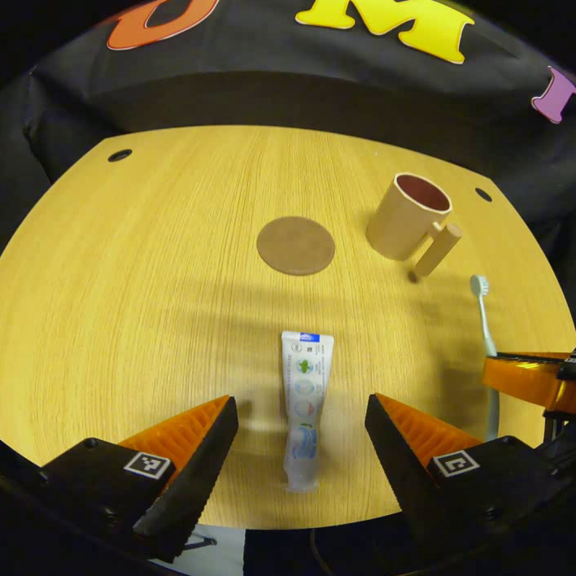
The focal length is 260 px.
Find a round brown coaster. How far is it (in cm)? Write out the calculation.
Location: (297, 246)
Opposite edges: (256, 246), (335, 246)
Apparent span = 335 - 256 = 79 px
Real span ≈ 9.2 cm
Distance = focal length × real span / apparent span = 260 × 9.2 / 79 = 30.3 cm
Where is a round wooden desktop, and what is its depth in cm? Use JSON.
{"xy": [111, 326], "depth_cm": 21.2}
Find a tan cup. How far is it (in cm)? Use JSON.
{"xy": [408, 216], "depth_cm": 25.0}
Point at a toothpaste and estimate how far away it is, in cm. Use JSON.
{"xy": [305, 407], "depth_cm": 19.7}
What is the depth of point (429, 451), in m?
0.08
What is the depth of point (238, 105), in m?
0.40
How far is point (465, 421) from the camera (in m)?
0.22
